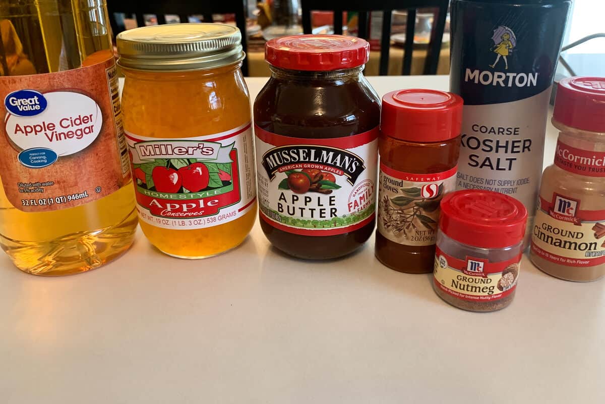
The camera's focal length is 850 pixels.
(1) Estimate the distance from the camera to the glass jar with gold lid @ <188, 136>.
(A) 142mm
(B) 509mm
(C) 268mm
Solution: B
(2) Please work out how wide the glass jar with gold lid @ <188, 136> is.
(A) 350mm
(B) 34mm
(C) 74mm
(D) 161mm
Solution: C
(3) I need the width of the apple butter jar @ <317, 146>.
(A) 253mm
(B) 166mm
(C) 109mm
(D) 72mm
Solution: D
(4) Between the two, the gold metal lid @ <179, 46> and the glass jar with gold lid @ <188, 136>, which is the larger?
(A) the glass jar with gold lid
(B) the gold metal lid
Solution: A
